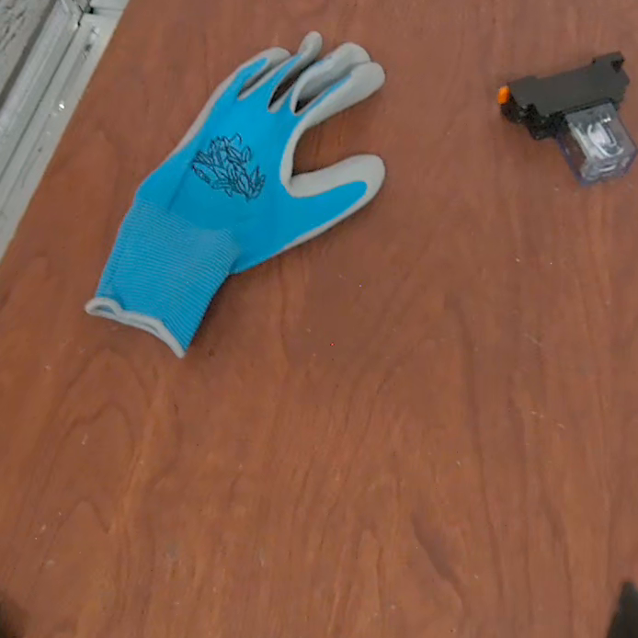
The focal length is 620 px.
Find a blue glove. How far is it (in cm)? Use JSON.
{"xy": [222, 210], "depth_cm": 36.1}
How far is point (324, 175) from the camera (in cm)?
36.1
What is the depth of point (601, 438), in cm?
29.7
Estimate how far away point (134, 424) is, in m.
0.321
